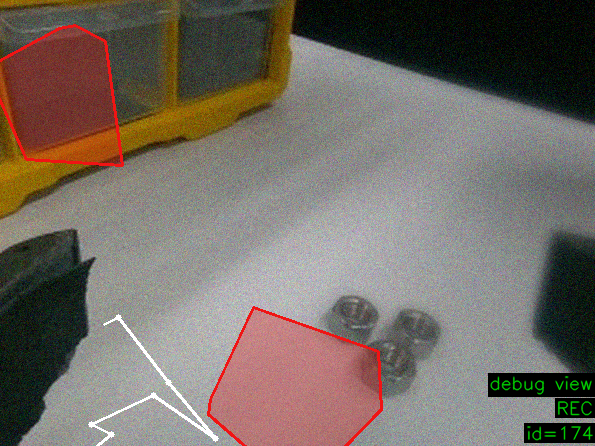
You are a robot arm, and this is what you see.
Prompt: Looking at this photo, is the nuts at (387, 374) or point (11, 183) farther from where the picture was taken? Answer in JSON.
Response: {"result": "point (11, 183)"}

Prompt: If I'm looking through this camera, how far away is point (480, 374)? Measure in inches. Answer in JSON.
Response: {"result_in": 9}

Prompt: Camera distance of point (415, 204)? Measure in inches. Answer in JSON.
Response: {"result_in": 13}

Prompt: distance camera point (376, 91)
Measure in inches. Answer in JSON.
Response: {"result_in": 21}

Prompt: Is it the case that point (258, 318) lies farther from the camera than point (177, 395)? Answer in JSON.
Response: {"result": true}

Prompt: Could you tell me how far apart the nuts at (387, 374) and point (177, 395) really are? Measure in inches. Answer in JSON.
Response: {"result_in": 3}

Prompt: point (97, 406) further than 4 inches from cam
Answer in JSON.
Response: {"result": true}

